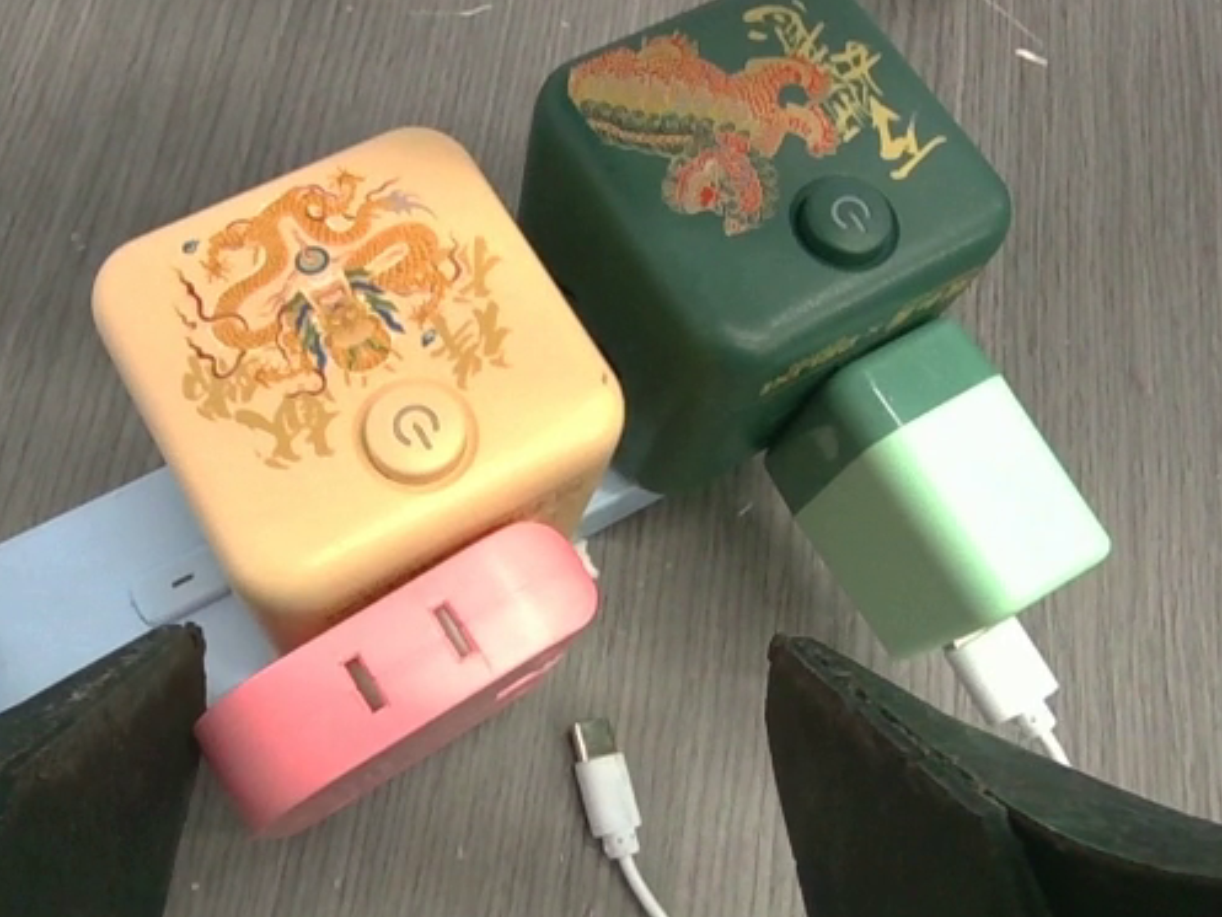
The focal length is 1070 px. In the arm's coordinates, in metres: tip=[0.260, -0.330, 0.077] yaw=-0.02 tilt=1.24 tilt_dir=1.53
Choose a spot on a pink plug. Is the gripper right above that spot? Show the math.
Pink plug: at (409, 669)
Where the gripper would land: (485, 655)
Offset right in the picture ~ -0.010 m
Offset up in the picture ~ -0.007 m
Picture right, in the arm's axes = (cos(yaw), sin(yaw)) = (cos(-0.02), sin(-0.02)) = (1.000, -0.020)
Picture up, in the arm's axes = (-sin(yaw), cos(yaw)) = (0.020, 1.000)
Move = offset right * picture right + offset up * picture up = -0.010 * (1.000, -0.020) + (-0.007) * (0.020, 1.000) = (-0.010, -0.007) m
New position = tip + move = (0.260, -0.330) + (-0.010, -0.007) = (0.250, -0.337) m
Length of the move = sqrt((-0.010)**2 + (-0.007)**2) = 0.012 m
Lined up (within 0.02 m)? 0.012 < 0.02, so yes
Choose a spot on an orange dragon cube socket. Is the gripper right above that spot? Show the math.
Orange dragon cube socket: at (360, 374)
Where the gripper would land: (485, 655)
Offset right in the picture ~ -0.018 m
Offset up in the picture ~ 0.030 m
Picture right, in the arm's axes = (cos(yaw), sin(yaw)) = (cos(-0.02), sin(-0.02)) = (1.000, -0.020)
Picture up, in the arm's axes = (-sin(yaw), cos(yaw)) = (0.020, 1.000)
Move = offset right * picture right + offset up * picture up = -0.018 * (1.000, -0.020) + 0.030 * (0.020, 1.000) = (-0.017, 0.030) m
New position = tip + move = (0.260, -0.330) + (-0.017, 0.030) = (0.243, -0.300) m
Length of the move = sqrt((-0.017)**2 + 0.030**2) = 0.034 m
Lined up (within 0.02 m)? 0.034 >= 0.02, so no
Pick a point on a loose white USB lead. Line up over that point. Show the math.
Loose white USB lead: at (606, 792)
Where the gripper would land: (485, 655)
Offset right in the picture ~ 0.025 m
Offset up in the picture ~ -0.011 m
Picture right, in the arm's axes = (cos(yaw), sin(yaw)) = (cos(-0.02), sin(-0.02)) = (1.000, -0.020)
Picture up, in the arm's axes = (-sin(yaw), cos(yaw)) = (0.020, 1.000)
Move = offset right * picture right + offset up * picture up = 0.025 * (1.000, -0.020) + (-0.011) * (0.020, 1.000) = (0.025, -0.011) m
New position = tip + move = (0.260, -0.330) + (0.025, -0.011) = (0.285, -0.341) m
Length of the move = sqrt(0.025**2 + (-0.011)**2) = 0.027 m
Lined up before the move (within 0.02 m)? 0.027 >= 0.02, so no
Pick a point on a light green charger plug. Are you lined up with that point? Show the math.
Light green charger plug: at (938, 497)
Where the gripper would land: (485, 655)
Offset right in the picture ~ 0.067 m
Offset up in the picture ~ 0.023 m
Picture right, in the arm's axes = (cos(yaw), sin(yaw)) = (cos(-0.02), sin(-0.02)) = (1.000, -0.020)
Picture up, in the arm's axes = (-sin(yaw), cos(yaw)) = (0.020, 1.000)
Move = offset right * picture right + offset up * picture up = 0.067 * (1.000, -0.020) + 0.023 * (0.020, 1.000) = (0.067, 0.022) m
New position = tip + move = (0.260, -0.330) + (0.067, 0.022) = (0.327, -0.308) m
Length of the move = sqrt(0.067**2 + 0.022**2) = 0.071 m
Lined up (within 0.02 m)? 0.071 >= 0.02, so no
